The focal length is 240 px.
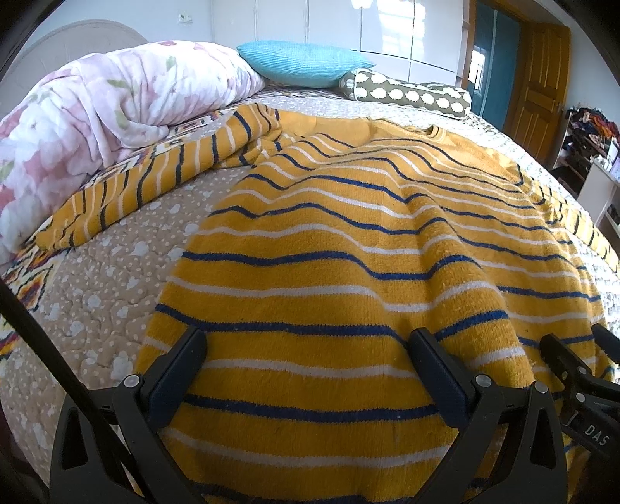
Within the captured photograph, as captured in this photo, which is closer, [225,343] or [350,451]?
[350,451]

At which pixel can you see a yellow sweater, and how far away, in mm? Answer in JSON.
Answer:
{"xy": [348, 240], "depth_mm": 146}

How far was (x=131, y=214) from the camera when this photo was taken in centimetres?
19.1

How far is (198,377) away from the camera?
0.312 ft

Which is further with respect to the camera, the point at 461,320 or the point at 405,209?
the point at 405,209

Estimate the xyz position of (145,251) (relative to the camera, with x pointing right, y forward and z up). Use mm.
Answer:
(-130, 158, 7)

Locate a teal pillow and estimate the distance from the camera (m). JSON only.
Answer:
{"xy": [302, 66], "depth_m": 0.547}

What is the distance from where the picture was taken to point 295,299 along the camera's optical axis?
11.7 centimetres

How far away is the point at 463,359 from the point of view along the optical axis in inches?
3.37

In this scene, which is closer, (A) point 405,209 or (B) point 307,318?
(B) point 307,318

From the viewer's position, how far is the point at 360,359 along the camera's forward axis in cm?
9.6

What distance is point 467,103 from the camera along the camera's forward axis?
0.516 m

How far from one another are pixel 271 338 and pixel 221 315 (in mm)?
31

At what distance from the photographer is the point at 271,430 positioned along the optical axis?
0.081 metres

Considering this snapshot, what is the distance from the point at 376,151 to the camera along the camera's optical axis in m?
0.228

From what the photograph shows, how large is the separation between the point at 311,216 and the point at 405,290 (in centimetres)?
7.5

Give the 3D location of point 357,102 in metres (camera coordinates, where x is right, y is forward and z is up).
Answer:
(0.130, 0.528, 0.421)

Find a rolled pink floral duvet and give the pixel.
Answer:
[96, 128]

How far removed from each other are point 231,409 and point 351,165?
207mm

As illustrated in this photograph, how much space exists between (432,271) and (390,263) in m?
0.027
